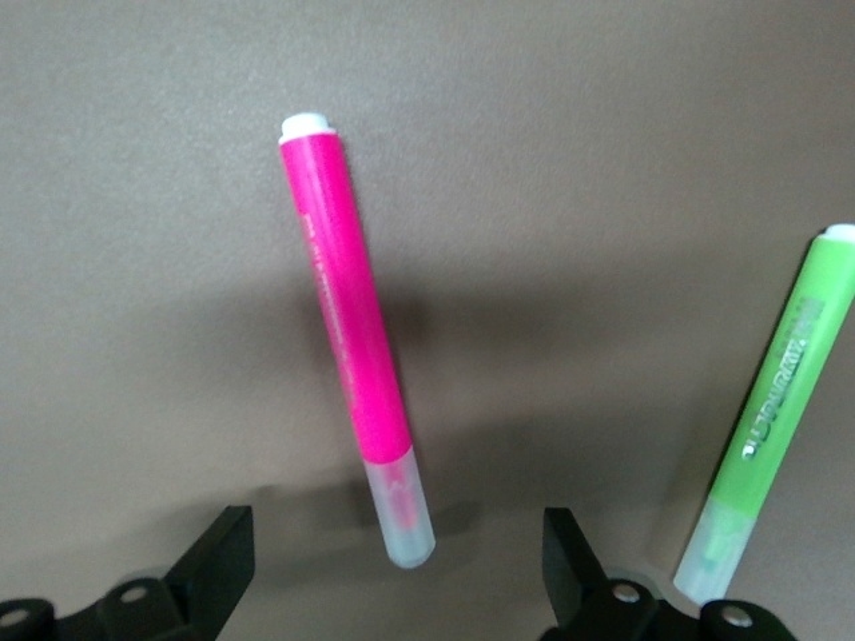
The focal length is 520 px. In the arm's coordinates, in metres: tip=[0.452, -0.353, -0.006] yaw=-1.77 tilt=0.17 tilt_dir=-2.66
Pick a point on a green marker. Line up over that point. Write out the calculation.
Green marker: at (823, 290)
Spot straight below the gripper: (399, 521)
Error right in the image ≈ 0.130 m
Error up in the image ≈ 0.070 m
Image right, in the arm's axes = (cos(yaw), sin(yaw)) = (cos(-1.77), sin(-1.77)) = (-0.198, -0.980)
Image up, in the arm's axes = (-sin(yaw), cos(yaw)) = (0.980, -0.198)
Move = error right · image right + error up · image up = 0.130 · (-0.198, -0.980) + 0.070 · (0.980, -0.198) = (0.043, -0.141) m
Goal = tip + move = (0.452, -0.353) + (0.043, -0.141) = (0.495, -0.494) m
Length of the move = √(0.043² + (-0.141)²) = 0.147 m
Lined up already (within 0.02 m)? 0.147 ≥ 0.02, so no
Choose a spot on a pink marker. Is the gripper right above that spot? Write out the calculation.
Pink marker: at (310, 146)
Spot straight below the gripper: (399, 521)
Error right in the image ≈ -0.019 m
Error up in the image ≈ 0.113 m
Image right, in the arm's axes = (cos(yaw), sin(yaw)) = (cos(-1.77), sin(-1.77)) = (-0.198, -0.980)
Image up, in the arm's axes = (-sin(yaw), cos(yaw)) = (0.980, -0.198)
Move = error right · image right + error up · image up = -0.019 · (-0.198, -0.980) + 0.113 · (0.980, -0.198) = (0.115, -0.004) m
Goal = tip + move = (0.452, -0.353) + (0.115, -0.004) = (0.567, -0.357) m
Length of the move = √(0.115² + (-0.004)²) = 0.115 m
Lined up (within 0.02 m)? 0.115 ≥ 0.02, so no
